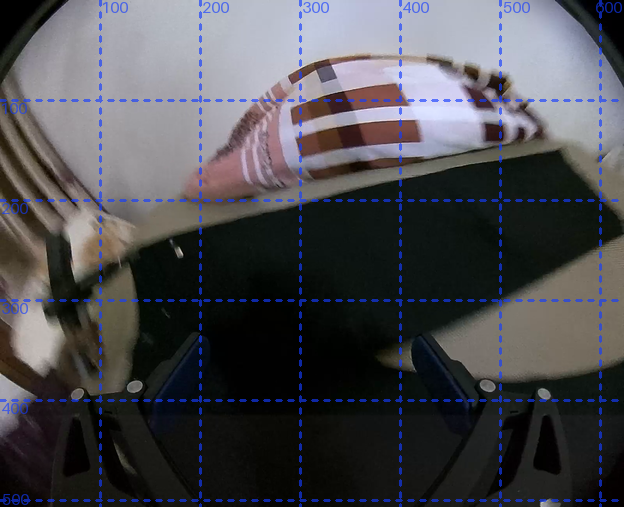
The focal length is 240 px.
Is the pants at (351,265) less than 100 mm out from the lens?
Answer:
no
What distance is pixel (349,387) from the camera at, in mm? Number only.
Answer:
176
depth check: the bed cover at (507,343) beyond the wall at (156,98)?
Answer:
no
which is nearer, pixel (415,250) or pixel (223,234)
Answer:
pixel (415,250)
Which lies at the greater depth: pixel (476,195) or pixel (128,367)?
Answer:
pixel (128,367)
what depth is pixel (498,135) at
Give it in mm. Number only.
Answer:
254
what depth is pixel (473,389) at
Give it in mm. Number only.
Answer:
60
